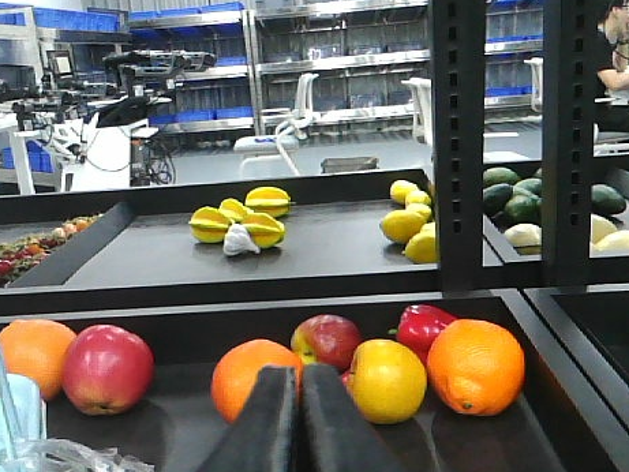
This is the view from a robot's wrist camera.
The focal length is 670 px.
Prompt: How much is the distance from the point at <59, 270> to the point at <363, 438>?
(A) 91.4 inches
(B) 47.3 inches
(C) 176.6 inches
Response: (B) 47.3 inches

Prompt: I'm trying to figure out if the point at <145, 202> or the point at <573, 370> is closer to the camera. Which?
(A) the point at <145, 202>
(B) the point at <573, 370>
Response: (B) the point at <573, 370>

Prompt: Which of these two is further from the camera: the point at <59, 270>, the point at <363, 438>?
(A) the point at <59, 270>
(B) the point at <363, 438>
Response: (A) the point at <59, 270>

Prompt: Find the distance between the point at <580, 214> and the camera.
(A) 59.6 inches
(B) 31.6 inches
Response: (B) 31.6 inches

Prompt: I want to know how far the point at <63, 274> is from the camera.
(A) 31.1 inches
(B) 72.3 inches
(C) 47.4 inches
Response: (C) 47.4 inches

